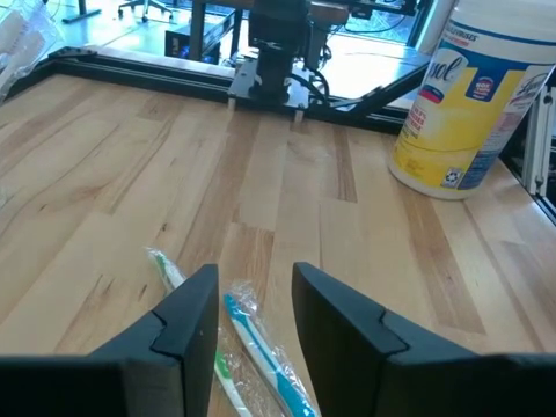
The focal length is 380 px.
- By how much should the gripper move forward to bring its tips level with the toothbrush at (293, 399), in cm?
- Around 8.2 cm
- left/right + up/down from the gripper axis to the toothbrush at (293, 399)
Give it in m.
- Right by 0.032 m and down by 0.133 m
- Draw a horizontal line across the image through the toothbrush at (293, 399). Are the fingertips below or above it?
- Above
